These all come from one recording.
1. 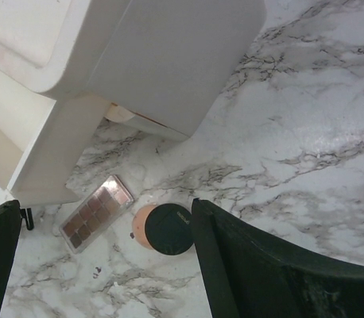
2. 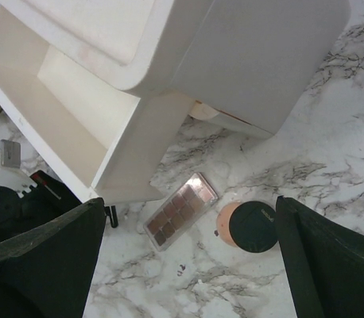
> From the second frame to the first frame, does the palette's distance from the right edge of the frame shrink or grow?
grow
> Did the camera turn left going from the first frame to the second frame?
yes
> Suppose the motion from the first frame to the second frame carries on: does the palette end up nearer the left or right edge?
right
